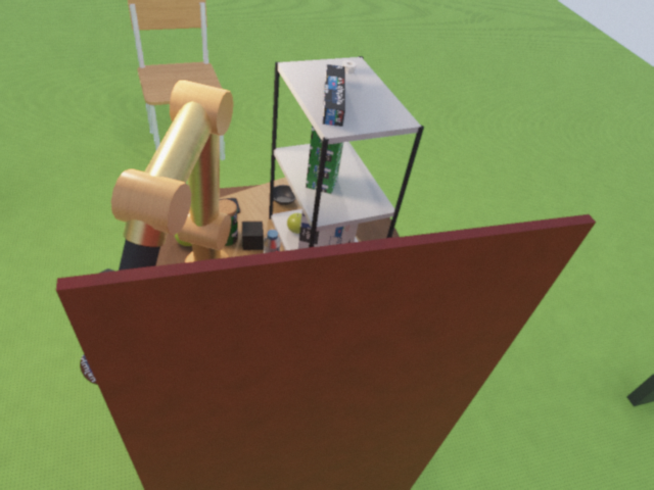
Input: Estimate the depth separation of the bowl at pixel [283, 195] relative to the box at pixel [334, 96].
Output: 1.9 ft behind.
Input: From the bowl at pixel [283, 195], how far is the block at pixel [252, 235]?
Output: ~0.9 ft
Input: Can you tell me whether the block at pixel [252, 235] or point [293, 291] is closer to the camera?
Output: I'd say point [293, 291].
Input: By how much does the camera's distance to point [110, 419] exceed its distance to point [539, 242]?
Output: Roughly 3.7 ft farther from the camera.
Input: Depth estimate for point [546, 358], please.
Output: 7.8 ft or so.
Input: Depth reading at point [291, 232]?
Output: Close to 4.8 ft.
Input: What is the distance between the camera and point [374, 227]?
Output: Its depth is about 5.1 ft.
